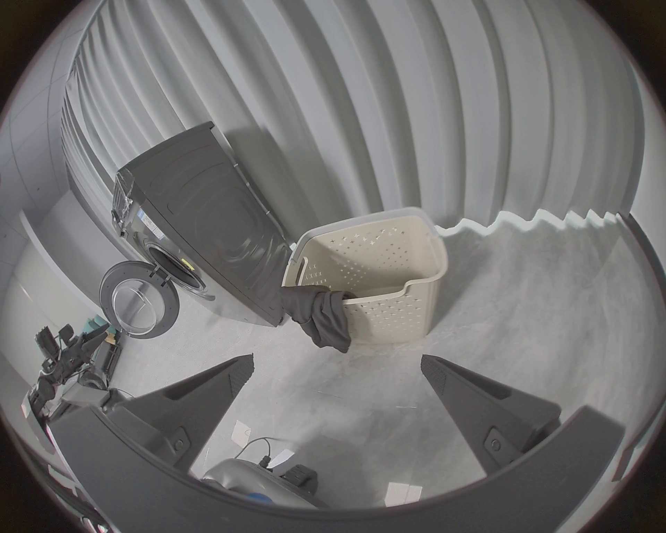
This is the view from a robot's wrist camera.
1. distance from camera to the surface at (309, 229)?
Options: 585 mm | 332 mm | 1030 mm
1030 mm
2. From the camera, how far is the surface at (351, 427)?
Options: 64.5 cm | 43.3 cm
43.3 cm
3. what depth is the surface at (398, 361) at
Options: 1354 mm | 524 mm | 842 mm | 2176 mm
524 mm
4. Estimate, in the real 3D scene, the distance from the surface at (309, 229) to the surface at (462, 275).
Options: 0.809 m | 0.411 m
0.809 m
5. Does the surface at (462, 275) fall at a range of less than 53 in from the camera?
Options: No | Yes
Yes
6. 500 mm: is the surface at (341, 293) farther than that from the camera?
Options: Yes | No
No
